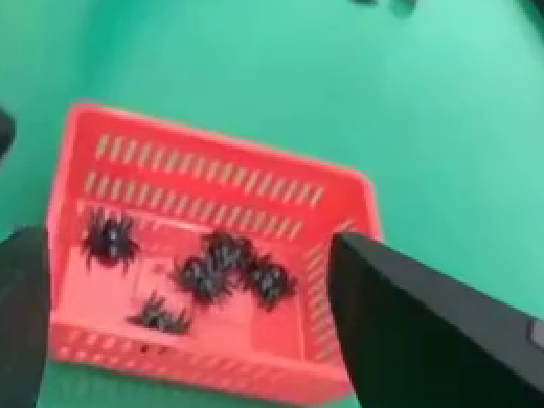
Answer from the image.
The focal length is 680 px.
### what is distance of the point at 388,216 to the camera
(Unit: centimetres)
43.3 cm

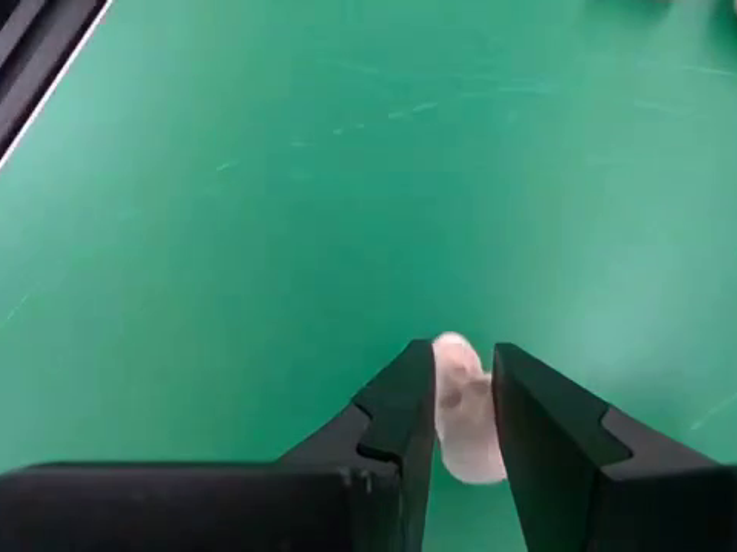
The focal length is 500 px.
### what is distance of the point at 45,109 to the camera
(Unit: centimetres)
14.0 cm

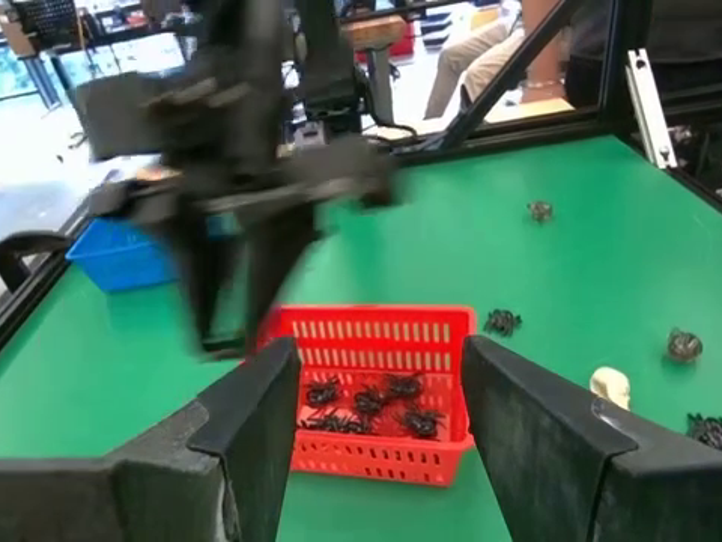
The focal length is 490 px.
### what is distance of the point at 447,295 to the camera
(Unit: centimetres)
44.3 cm

